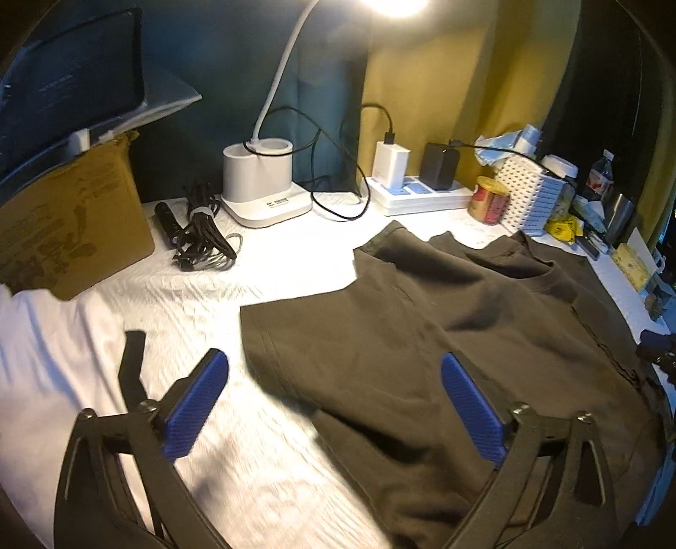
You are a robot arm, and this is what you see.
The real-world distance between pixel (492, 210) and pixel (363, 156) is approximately 20.9 centimeters.
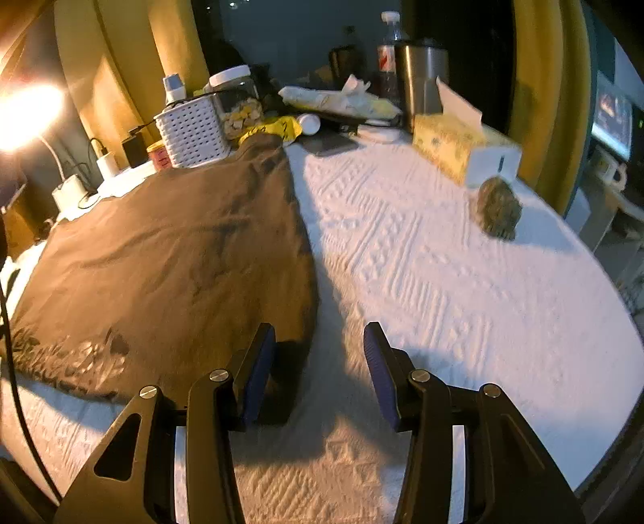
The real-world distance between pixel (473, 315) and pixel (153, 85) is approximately 59.3 centimeters.
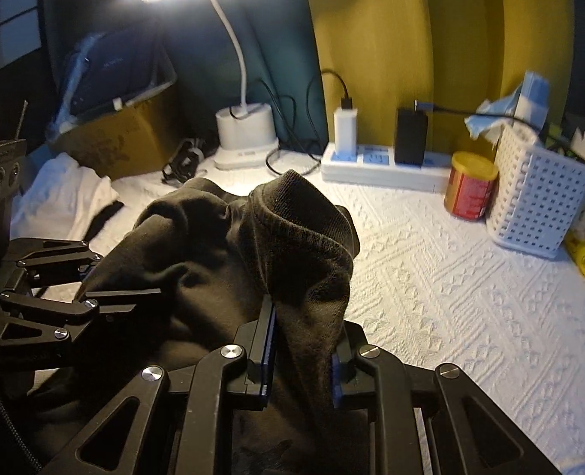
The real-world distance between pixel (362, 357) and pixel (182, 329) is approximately 10.5 centimeters.
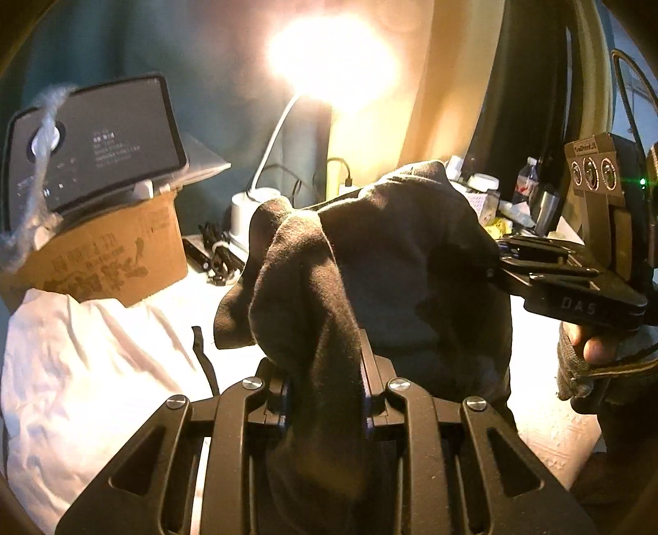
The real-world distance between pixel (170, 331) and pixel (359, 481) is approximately 20.0 centimeters.
